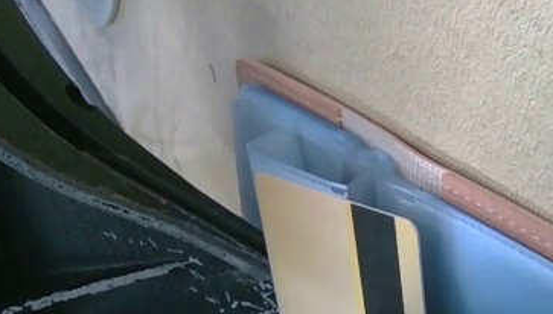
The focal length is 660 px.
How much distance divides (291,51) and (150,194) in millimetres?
55

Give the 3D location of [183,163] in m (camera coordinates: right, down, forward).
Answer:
(-0.042, 0.004, 0.327)

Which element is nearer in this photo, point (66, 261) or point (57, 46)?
point (66, 261)

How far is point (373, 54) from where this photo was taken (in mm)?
151

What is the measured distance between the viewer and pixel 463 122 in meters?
0.13

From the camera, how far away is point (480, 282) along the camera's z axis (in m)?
0.12

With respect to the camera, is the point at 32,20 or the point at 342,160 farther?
the point at 32,20

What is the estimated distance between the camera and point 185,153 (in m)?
0.32

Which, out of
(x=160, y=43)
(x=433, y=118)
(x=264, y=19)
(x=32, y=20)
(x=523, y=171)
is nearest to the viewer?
(x=523, y=171)

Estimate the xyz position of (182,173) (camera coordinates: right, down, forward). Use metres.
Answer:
(-0.043, 0.008, 0.331)

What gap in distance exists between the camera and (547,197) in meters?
0.11

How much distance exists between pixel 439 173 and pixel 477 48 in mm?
28

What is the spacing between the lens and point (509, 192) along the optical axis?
0.386 feet

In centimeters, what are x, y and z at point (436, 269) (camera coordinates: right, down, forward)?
(3.3, 2.3, 13.2)

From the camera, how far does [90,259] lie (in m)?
0.18

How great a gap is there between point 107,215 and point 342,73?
67 millimetres

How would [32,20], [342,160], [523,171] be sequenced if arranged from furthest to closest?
[32,20], [342,160], [523,171]

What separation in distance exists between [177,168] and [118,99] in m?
0.11

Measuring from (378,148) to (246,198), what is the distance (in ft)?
0.27

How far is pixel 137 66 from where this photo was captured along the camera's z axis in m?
0.36

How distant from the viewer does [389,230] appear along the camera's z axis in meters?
0.13

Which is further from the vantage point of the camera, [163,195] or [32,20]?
[32,20]

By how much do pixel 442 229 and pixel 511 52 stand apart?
3.8 centimetres
